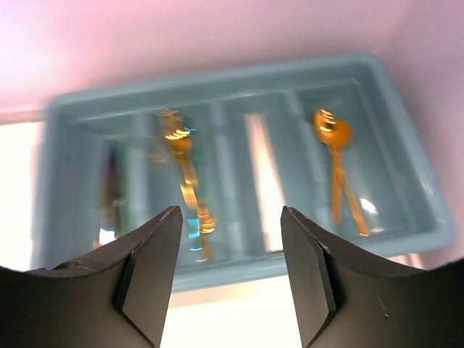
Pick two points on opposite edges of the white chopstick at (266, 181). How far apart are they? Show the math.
Real span ≈ 3.9 cm
Endpoints: (255, 183), (279, 180)
Span in pixels = √((279 − 255)² + (183 − 180)²) = 24 px
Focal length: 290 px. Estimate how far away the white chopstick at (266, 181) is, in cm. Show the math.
Depth = focal length × real span ÷ span in pixels = 290 × 3.9 ÷ 24 = 47.1 cm
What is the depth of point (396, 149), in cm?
39.7
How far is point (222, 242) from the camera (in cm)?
41.6
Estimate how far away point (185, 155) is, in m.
0.460
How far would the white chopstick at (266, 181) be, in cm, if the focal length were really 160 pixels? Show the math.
Depth = focal length × real span ÷ span in pixels = 160 × 3.9 ÷ 24 = 26.0 cm
